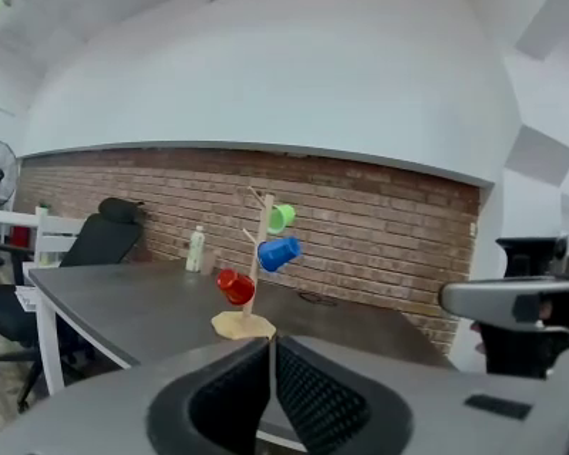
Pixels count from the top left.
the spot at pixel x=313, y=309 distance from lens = 787 mm
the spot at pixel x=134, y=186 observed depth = 1325 mm
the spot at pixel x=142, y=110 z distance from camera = 1207 mm
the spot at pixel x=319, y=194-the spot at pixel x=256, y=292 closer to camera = the spot at pixel x=256, y=292
